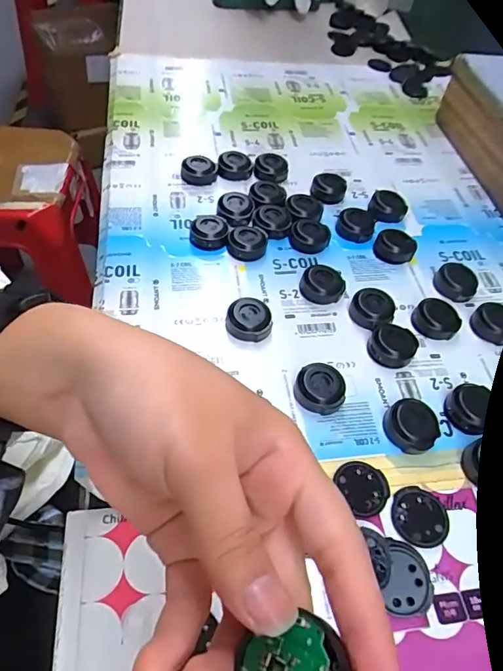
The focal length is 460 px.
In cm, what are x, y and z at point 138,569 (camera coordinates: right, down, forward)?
(-5.4, 11.2, 22.2)

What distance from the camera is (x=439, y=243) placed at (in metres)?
0.38

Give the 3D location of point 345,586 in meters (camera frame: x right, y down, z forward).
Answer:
(0.025, 0.067, 0.125)

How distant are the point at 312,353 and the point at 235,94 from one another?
339 millimetres

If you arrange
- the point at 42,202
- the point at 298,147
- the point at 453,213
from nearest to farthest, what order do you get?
1. the point at 453,213
2. the point at 298,147
3. the point at 42,202

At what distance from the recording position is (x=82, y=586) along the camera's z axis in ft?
0.70

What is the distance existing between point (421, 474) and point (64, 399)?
197 millimetres

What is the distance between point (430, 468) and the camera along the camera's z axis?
26.3cm

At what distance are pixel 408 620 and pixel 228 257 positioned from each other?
25.1cm

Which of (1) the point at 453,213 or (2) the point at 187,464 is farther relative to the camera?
(1) the point at 453,213

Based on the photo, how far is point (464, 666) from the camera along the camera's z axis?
210 millimetres

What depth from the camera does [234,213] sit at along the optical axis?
36.9 cm

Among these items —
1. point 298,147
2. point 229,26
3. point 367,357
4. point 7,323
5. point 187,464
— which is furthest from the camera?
point 229,26

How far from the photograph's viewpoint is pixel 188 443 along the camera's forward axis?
12.6cm

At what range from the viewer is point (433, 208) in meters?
0.41

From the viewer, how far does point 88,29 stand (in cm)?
156.1

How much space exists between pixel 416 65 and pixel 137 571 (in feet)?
2.02

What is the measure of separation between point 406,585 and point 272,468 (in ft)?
0.42

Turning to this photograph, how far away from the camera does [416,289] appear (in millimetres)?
347

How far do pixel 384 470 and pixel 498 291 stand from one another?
0.595ft

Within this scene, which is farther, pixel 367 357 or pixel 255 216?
pixel 255 216

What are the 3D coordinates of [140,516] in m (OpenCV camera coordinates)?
(-0.037, 0.061, 0.156)

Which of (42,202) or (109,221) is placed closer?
(109,221)
